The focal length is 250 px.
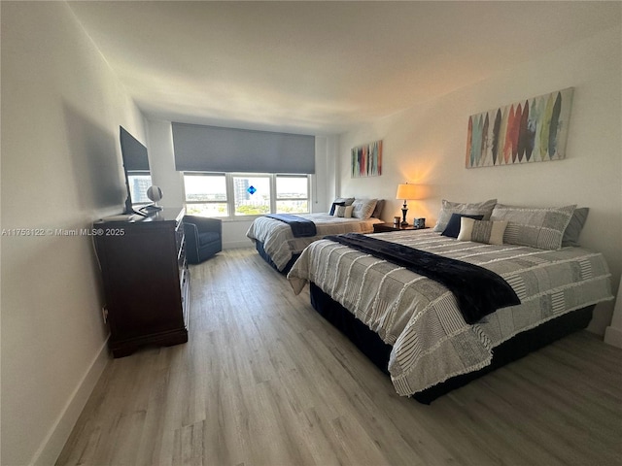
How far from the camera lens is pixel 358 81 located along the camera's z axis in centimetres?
281

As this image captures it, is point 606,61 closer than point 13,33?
No

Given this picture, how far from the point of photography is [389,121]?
421 centimetres

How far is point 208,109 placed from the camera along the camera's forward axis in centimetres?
376

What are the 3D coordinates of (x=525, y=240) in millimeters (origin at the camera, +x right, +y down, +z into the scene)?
(1898, 65, 2213)

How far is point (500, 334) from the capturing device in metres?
1.49

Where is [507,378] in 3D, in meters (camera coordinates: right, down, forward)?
(1.30, 0.96, 1.65)

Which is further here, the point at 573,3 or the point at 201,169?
the point at 201,169

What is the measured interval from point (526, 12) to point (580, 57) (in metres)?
0.88

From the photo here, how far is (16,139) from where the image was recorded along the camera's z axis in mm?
1091

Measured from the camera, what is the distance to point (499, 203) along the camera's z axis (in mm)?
2762

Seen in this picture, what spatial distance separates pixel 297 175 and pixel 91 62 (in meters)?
4.03

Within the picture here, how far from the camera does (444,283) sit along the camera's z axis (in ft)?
4.65

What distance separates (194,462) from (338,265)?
1.42 metres

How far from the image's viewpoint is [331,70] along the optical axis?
2557 mm

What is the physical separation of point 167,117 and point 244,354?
424 cm

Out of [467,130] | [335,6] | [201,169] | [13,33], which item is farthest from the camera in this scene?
[201,169]

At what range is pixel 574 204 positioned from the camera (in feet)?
7.34

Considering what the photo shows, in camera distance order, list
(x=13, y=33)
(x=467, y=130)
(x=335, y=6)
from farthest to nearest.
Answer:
(x=467, y=130) > (x=335, y=6) > (x=13, y=33)

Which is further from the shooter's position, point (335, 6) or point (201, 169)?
point (201, 169)

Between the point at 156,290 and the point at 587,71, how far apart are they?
3.93 m

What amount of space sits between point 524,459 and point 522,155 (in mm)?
2579

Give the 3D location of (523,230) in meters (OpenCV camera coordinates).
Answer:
(1.91, -0.02, 2.24)
